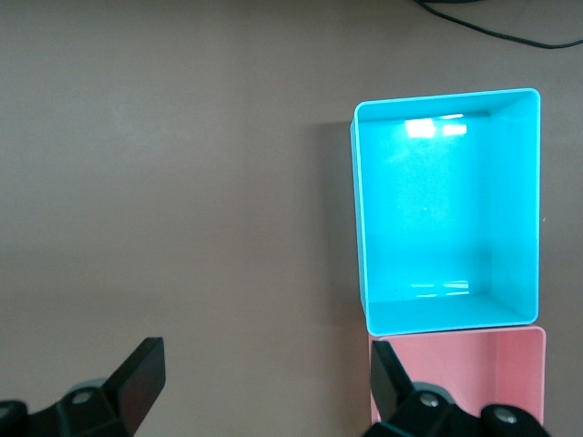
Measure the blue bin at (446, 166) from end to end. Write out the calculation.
True span ~ 32.0 cm
Opposite edges: (444, 95), (458, 329)
Span in pixels = sqrt((458 - 444)**2 + (329 - 95)**2) = 234 px
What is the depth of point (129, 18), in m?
0.533
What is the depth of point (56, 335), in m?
0.597
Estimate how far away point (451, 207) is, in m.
0.568
